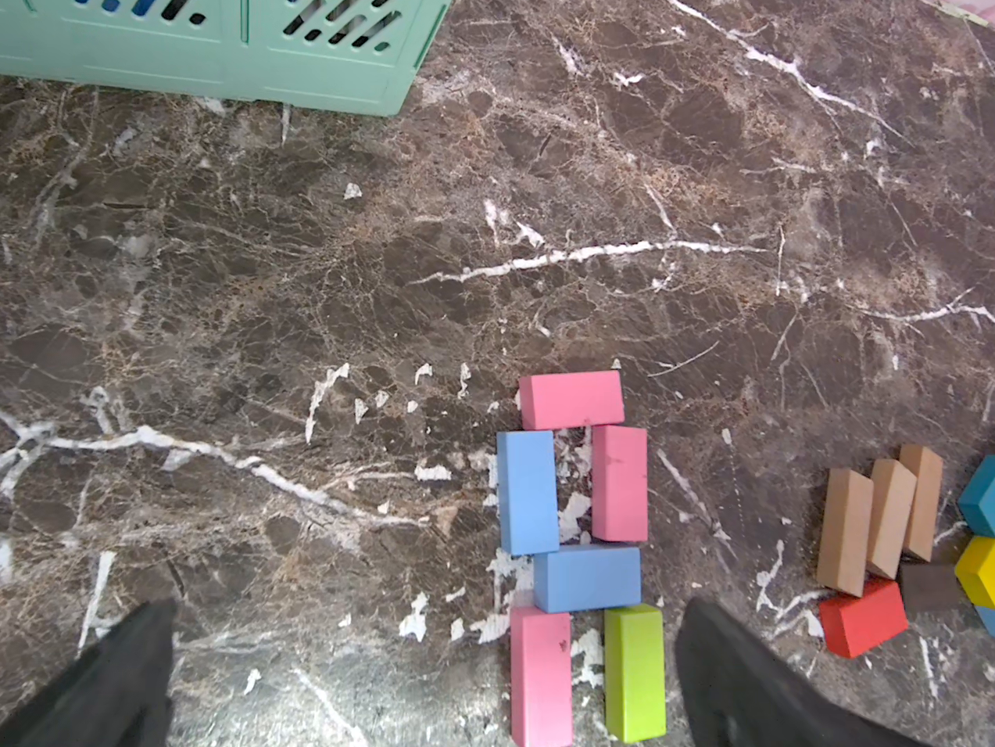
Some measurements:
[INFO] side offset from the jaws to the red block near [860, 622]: Right 284 mm
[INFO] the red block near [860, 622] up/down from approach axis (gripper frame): Down 226 mm
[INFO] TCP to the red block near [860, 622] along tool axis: 165 mm
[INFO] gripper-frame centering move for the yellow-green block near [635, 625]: Right 115 mm; down 178 mm
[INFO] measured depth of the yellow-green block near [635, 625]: 290 mm
